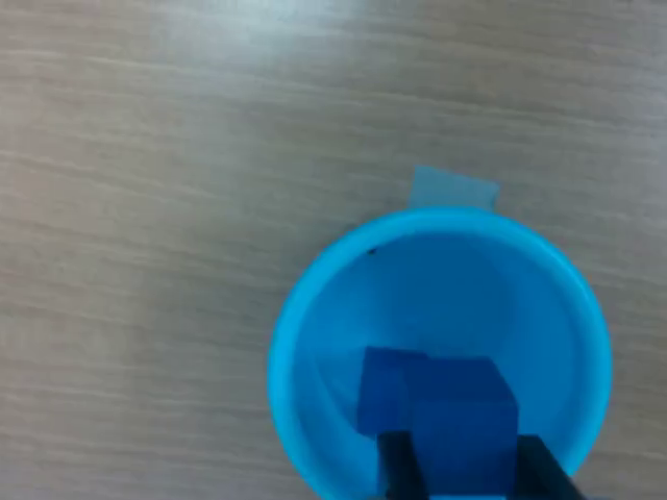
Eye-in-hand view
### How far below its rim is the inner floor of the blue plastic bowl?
6.7 centimetres

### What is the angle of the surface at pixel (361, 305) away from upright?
85 degrees

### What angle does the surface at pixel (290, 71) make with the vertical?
90 degrees

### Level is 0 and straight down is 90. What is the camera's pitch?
81 degrees

